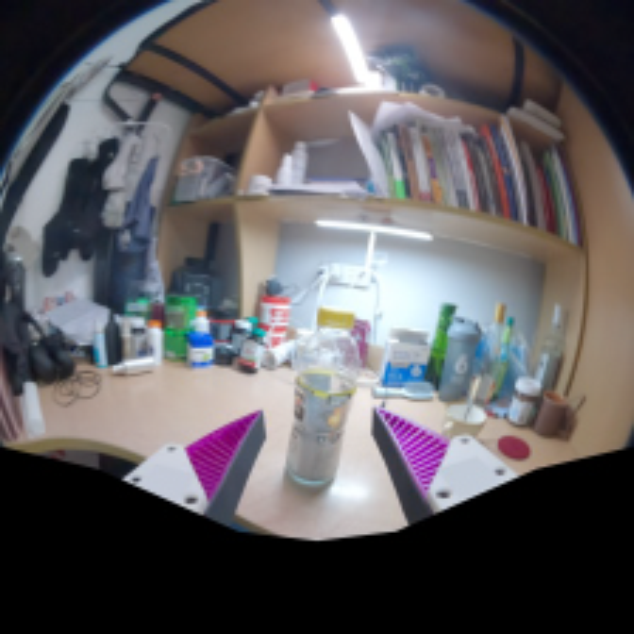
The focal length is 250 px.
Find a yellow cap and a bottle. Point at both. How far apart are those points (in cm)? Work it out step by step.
Yellow cap: pixel (326, 318), depth ≈ 26.3 cm
Bottle: pixel (326, 363), depth ≈ 24.8 cm
Difference across the image ≈ 4.6 cm
Depth difference = 26.3 - 24.8 = 1.5 cm
Straight-line distance = √(difference across the image² + depth difference²) = √(4.6² + 1.5²) = 4.8 cm
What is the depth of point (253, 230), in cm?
74.6
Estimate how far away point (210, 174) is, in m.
0.676
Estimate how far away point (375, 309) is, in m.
0.922
